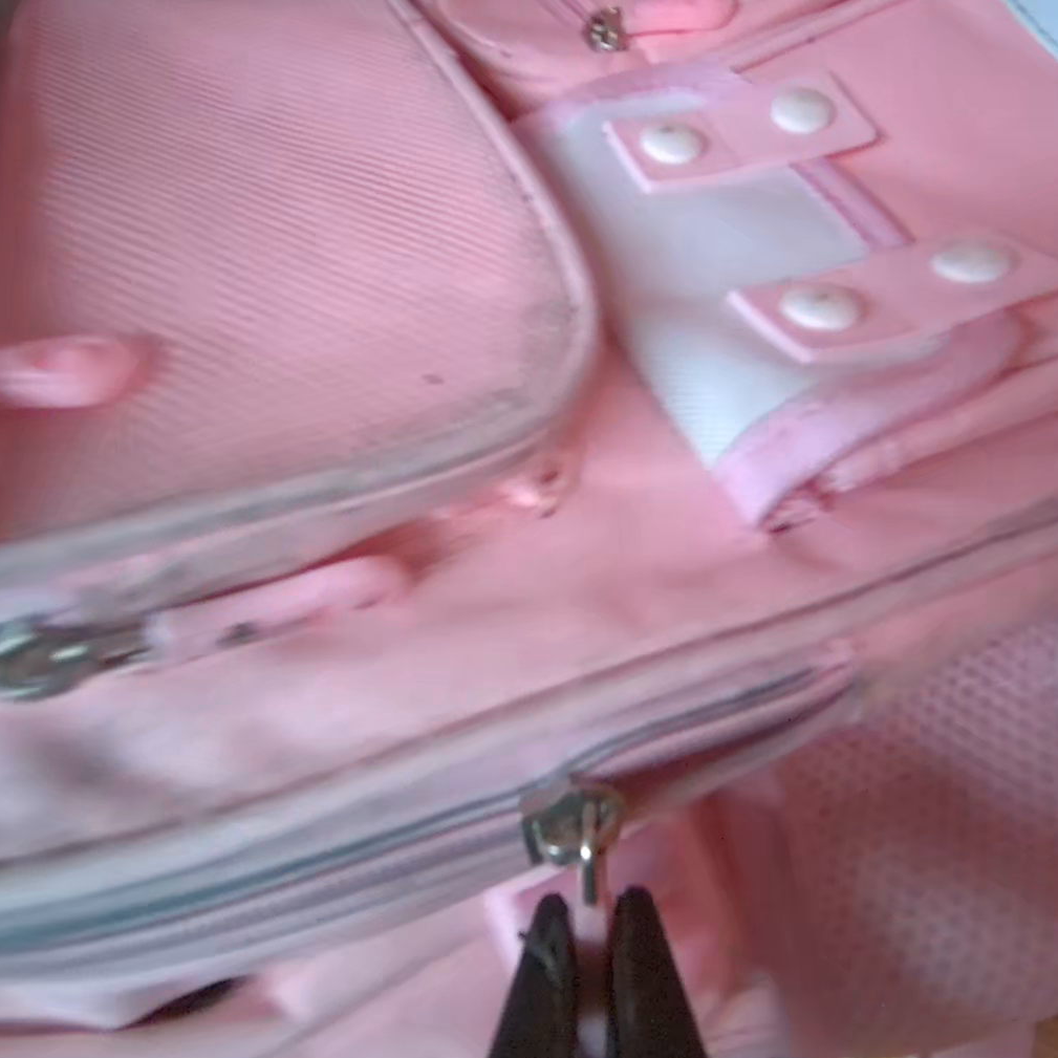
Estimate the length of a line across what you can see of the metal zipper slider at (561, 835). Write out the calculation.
Actual size ≈ 1.0 cm
Endpoints: (525, 824), (607, 849)
Size in the image = √((607 - 525)² + (849 - 824)²) = 86 px
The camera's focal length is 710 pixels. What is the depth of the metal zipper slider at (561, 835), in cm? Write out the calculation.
Depth = focal length × actual size / size in the image = 710 × 1.0 / 86 = 8.3 cm
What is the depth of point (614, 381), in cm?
10.8
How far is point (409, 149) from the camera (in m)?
0.13
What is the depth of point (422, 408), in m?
0.10
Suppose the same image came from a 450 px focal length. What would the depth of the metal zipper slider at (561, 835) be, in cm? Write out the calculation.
Depth = focal length × actual size / size in the image = 450 × 1.0 / 86 = 5.2 cm
